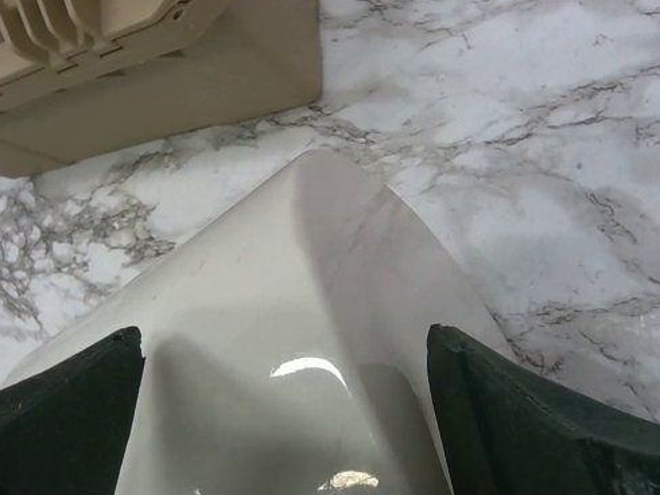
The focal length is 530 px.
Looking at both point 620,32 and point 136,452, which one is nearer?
point 136,452

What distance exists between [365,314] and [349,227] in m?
0.04

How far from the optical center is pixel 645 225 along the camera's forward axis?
0.32 m

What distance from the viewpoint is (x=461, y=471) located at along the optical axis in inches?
4.67

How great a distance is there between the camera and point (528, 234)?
0.35 metres

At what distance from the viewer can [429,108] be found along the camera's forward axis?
0.40 meters

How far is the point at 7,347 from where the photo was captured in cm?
57.5

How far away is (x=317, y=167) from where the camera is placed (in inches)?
7.17

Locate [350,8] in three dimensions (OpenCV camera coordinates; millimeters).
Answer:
(17, -198, 445)

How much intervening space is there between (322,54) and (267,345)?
365mm

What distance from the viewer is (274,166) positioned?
1.484 ft

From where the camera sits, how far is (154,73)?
368 mm

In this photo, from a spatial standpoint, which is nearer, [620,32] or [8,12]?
[8,12]

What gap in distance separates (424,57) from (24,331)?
1.637ft

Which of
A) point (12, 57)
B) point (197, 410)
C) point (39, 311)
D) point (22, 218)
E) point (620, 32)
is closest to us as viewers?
point (197, 410)

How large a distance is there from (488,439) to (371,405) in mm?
29

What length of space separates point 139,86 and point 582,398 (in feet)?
1.24

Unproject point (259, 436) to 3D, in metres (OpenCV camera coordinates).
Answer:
(-0.018, 0.047, 0.129)

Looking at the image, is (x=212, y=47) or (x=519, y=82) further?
(x=519, y=82)

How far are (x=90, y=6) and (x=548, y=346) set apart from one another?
333 millimetres

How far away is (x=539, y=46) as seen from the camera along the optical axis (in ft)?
1.22

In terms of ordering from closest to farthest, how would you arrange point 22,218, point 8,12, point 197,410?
point 197,410, point 8,12, point 22,218

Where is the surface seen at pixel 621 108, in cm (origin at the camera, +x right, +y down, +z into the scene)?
(18.3, -8.7, 34.1)
